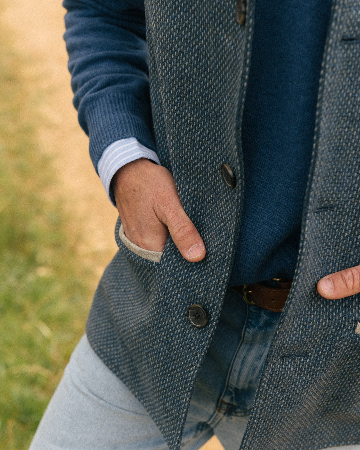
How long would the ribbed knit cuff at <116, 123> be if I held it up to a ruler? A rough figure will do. Roughly 9 cm
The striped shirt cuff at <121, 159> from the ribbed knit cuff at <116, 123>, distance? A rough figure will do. Roughly 6 cm
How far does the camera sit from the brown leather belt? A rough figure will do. Roughly 90 cm
